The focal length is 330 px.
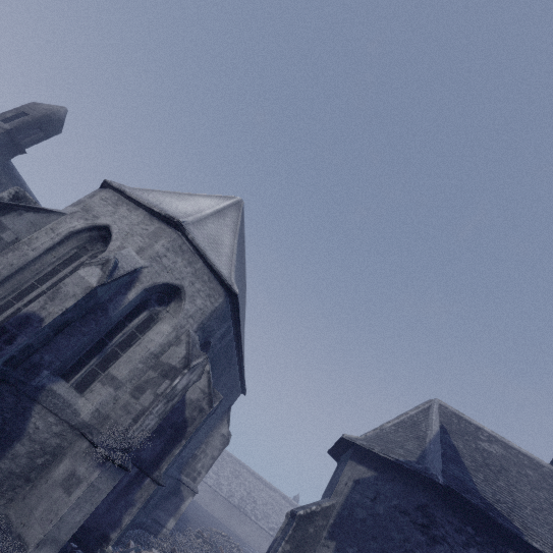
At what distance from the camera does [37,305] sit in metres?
6.86

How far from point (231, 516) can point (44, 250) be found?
56.9 metres

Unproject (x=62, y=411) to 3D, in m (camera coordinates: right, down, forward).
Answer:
(-4.89, 3.14, 7.65)

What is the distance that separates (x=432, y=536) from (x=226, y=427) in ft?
36.4

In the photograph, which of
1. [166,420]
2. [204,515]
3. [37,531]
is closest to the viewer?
[37,531]

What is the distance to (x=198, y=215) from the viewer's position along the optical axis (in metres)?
11.2

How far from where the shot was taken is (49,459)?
743 cm

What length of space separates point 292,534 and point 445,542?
4854 millimetres

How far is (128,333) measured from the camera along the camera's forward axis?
917 cm

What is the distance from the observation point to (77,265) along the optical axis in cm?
927

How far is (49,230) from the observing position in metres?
9.22

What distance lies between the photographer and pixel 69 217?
376 inches

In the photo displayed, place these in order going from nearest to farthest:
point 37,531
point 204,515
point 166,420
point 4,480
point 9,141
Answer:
1. point 37,531
2. point 4,480
3. point 166,420
4. point 9,141
5. point 204,515

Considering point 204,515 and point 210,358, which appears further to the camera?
point 204,515

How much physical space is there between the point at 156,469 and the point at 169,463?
0.39 meters

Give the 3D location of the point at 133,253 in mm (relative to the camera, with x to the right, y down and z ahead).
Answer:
(-3813, -599, 9098)

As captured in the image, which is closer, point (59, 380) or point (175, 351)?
point (59, 380)

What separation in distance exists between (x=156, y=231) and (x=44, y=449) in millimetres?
5857

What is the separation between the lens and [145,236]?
9485mm

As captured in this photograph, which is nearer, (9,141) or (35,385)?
(35,385)

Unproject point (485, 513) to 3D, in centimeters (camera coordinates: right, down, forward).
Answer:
(642, 730, 922)

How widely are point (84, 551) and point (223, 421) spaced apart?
9.24 meters

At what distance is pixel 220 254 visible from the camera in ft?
37.2
